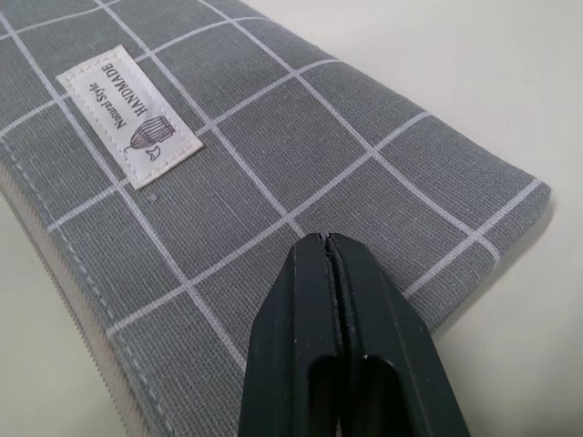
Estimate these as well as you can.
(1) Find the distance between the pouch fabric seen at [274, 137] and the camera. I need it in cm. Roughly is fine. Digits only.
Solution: 11
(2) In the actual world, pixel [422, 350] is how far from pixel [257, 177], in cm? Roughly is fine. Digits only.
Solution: 7
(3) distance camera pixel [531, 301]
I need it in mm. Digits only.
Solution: 98
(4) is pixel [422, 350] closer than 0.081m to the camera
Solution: Yep.
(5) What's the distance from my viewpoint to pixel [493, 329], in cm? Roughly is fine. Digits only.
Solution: 10
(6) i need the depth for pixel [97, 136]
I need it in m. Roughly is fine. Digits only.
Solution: 0.12
